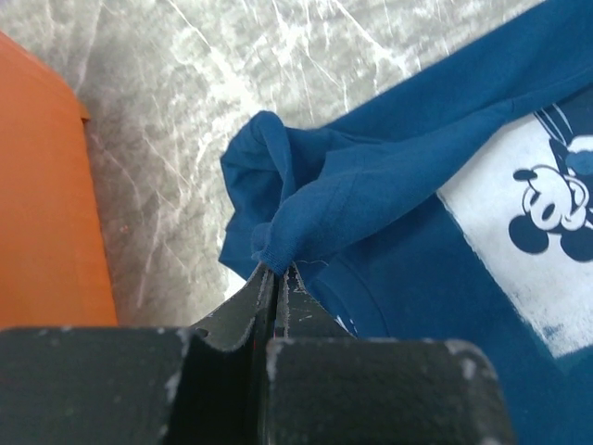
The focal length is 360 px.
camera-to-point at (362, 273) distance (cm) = 26.4
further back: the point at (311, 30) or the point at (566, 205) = point at (311, 30)
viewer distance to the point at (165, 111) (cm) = 31.4
